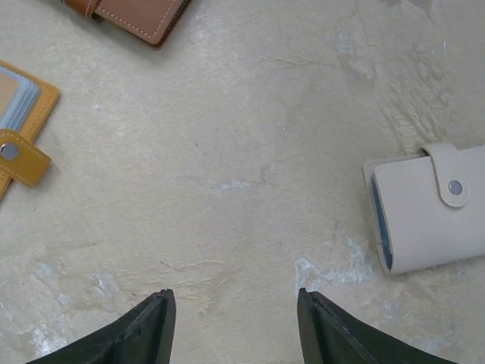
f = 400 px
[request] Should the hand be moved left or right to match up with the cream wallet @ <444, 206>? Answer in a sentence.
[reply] With respect to the fingers, the cream wallet @ <444, 206> is located on the right.
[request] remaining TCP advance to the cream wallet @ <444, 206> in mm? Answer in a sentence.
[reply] To be level with the cream wallet @ <444, 206>, the gripper must still advance 111 mm.
